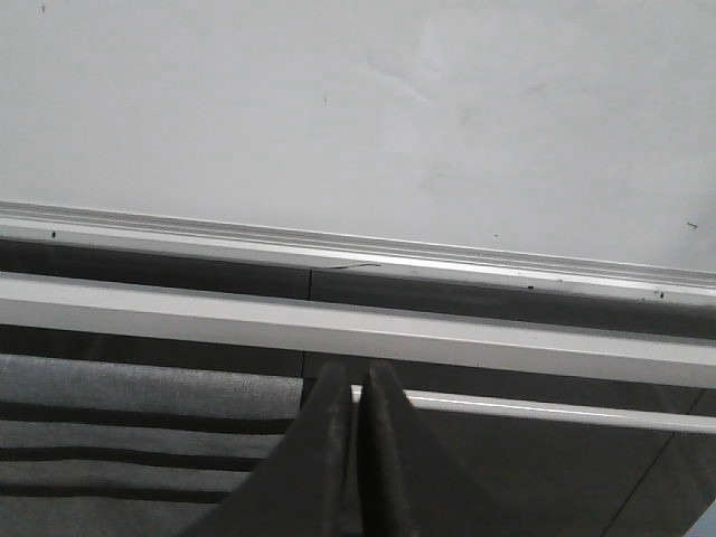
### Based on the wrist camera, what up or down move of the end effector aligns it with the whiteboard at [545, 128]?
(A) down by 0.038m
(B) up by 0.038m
(B)

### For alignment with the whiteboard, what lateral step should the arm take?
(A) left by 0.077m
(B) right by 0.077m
(B)

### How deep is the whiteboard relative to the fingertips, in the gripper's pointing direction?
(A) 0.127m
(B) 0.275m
(A)

